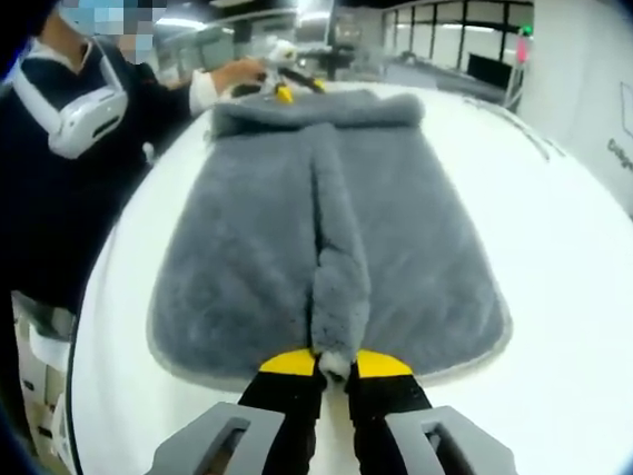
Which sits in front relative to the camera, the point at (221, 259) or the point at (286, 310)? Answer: the point at (286, 310)
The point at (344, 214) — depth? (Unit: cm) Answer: 17.4 cm
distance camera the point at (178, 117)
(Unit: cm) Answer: 46.4 cm
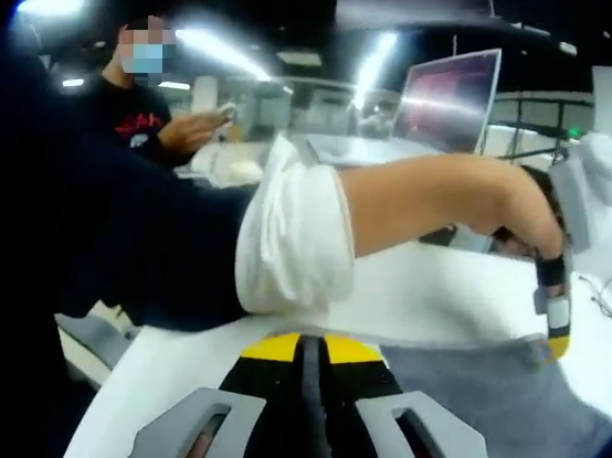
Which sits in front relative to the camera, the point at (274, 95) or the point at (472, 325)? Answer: the point at (472, 325)
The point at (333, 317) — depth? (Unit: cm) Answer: 20.8 cm
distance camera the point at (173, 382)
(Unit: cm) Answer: 12.1 cm
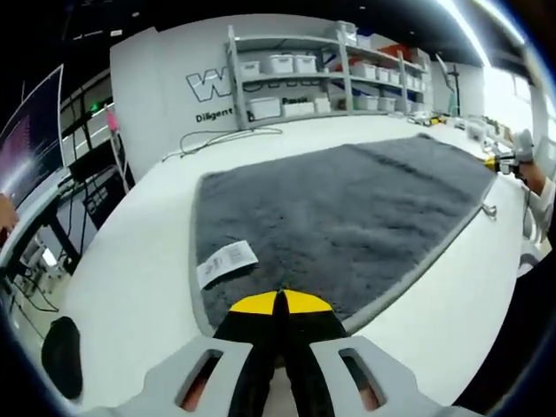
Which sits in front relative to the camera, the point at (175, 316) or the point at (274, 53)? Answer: the point at (175, 316)
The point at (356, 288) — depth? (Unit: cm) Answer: 11.4 cm
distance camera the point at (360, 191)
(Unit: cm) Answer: 22.5 cm
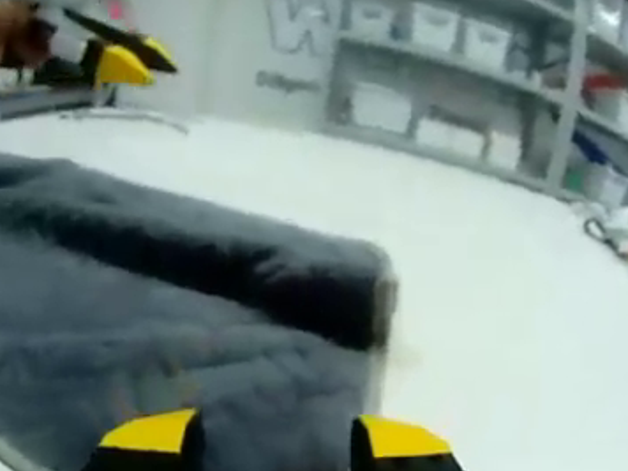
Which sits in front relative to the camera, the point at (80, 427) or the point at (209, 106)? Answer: the point at (80, 427)
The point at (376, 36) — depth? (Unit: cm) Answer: 202.2 cm
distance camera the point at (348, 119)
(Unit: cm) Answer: 234.8 cm
